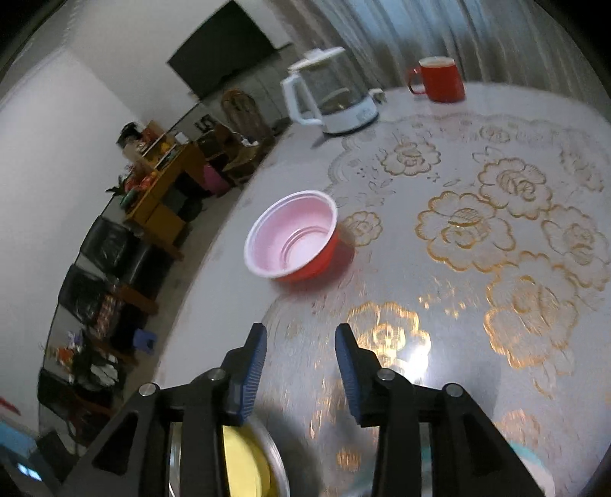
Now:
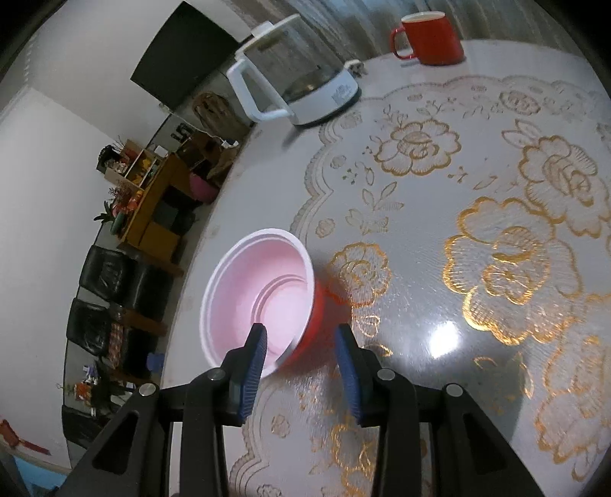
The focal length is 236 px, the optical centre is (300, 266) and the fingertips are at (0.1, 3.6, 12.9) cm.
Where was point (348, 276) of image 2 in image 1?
[354, 230]
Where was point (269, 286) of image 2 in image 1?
[298, 233]
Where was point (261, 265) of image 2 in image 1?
[296, 216]
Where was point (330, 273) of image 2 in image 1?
[340, 228]
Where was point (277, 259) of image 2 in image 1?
[308, 213]
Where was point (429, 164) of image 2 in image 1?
[416, 170]
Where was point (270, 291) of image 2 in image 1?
[298, 236]
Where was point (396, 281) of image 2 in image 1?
[384, 233]
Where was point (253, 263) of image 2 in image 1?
[291, 214]
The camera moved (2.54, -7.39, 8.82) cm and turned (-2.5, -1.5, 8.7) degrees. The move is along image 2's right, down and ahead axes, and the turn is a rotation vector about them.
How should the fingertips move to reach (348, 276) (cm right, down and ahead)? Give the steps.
In image 1: (354, 230)
Lens distortion: small
Without the rotation = (354, 230) rotated by (2.5, 1.5, -8.7) degrees = (354, 211)
Disparity in y = 211 − 276 = -65 px
Pixels from centre = 211 − 266 = -55 px
Depth = (focal length × move down − pixels from centre × move ahead) ÷ disparity = (236 × (-7.39) − (-55) × 8.82) ÷ (-65) = (-1744.04 − (-485.1)) ÷ (-65) = -1258.94 ÷ (-65) = 19.4 cm
Right of the camera = (x − centre x) × depth ÷ focal length = (348 − 300) × 19.4 ÷ 236 = 3.9 cm
Down from the camera = (y − centre y) × depth ÷ focal length = (276 − 266) × 19.4 ÷ 236 = 0.8 cm
Offset = (right, down, depth) − fingertips = (3.9, 0.8, 19.4) − (0.1, 3.6, 12.9) = (3.8, -2.8, 6.5) cm
Between the fingers? no
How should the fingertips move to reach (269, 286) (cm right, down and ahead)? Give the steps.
In image 1: (298, 233)
Lens distortion: small
Without the rotation = (298, 233) rotated by (2.5, 1.5, -8.7) degrees = (298, 223)
Disparity in y = 223 − 286 = -63 px
Pixels from centre = 223 − 266 = -43 px
Depth = (focal length × move down − pixels from centre × move ahead) ÷ disparity = (236 × (-7.39) − (-43) × 8.82) ÷ (-63) = (-1744.04 − (-379.26)) ÷ (-63) = -1364.78 ÷ (-63) = 21.7 cm
Right of the camera = (x − centre x) × depth ÷ focal length = (269 − 300) × 21.7 ÷ 236 = -2.9 cm
Down from the camera = (y − centre y) × depth ÷ focal length = (286 − 266) × 21.7 ÷ 236 = 1.8 cm
Offset = (right, down, depth) − fingertips = (-2.9, 1.8, 21.7) − (0.1, 3.6, 12.9) = (-3.0, -1.8, 8.8) cm
Between the fingers? no
